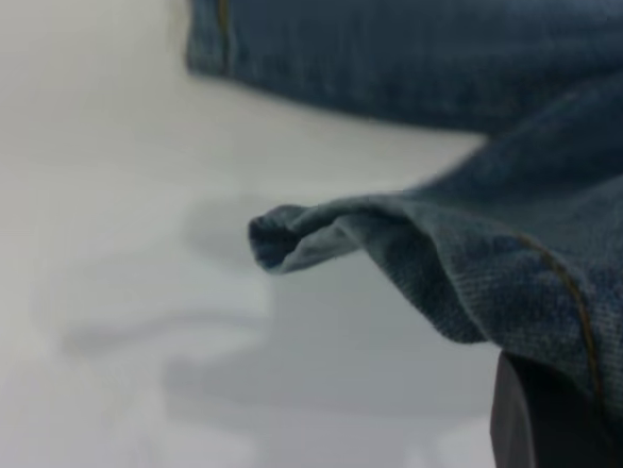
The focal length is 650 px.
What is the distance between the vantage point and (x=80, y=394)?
21.2cm

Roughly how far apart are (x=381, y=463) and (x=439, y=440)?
0.84 inches

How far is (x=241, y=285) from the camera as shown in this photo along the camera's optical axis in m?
0.22

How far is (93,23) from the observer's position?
23.0 centimetres

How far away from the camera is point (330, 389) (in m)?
0.22

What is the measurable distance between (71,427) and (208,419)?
44mm

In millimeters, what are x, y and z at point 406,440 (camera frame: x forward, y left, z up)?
(220, -32, -70)

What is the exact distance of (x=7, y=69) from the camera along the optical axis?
0.22 metres

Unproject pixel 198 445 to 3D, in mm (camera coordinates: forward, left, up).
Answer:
(213, 37, -70)

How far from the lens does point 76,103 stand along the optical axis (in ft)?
0.74

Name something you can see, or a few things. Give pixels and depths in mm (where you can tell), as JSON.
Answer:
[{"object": "blue denim pants", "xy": [471, 263]}, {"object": "white table", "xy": [88, 304], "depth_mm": 215}]

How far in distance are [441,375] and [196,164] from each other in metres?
0.11

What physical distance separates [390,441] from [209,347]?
0.07 m

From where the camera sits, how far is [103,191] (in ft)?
0.73

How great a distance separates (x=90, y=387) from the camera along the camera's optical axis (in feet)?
0.70
